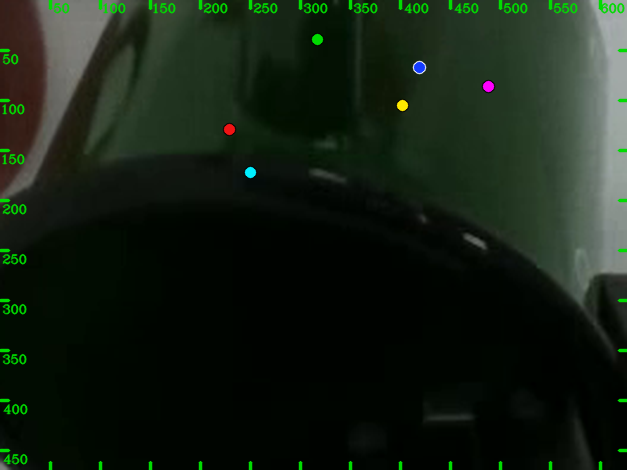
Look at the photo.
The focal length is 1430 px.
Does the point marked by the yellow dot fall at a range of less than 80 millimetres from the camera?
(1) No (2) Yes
(1) No
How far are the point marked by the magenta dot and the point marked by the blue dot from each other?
11 millimetres
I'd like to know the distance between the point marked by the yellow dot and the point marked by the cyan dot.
23 millimetres
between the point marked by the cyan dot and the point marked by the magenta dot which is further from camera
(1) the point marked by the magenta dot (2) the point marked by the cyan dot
(1) the point marked by the magenta dot
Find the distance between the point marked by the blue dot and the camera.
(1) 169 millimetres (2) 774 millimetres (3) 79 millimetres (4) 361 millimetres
(1) 169 millimetres
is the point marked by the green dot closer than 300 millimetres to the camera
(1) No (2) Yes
(2) Yes
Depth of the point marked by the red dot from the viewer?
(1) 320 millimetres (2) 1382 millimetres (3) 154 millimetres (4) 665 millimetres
(3) 154 millimetres
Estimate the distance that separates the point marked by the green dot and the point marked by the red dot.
13 millimetres
